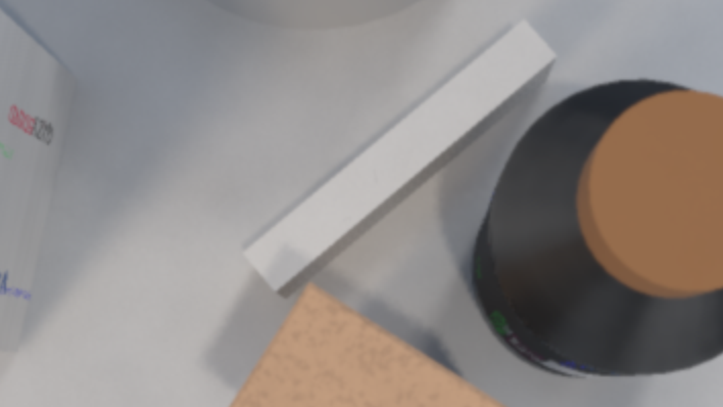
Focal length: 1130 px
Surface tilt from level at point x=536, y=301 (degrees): 60
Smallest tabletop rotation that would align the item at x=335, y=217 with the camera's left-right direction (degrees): 40
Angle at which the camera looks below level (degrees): 81
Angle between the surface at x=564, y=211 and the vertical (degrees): 30
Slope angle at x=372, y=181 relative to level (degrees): 0
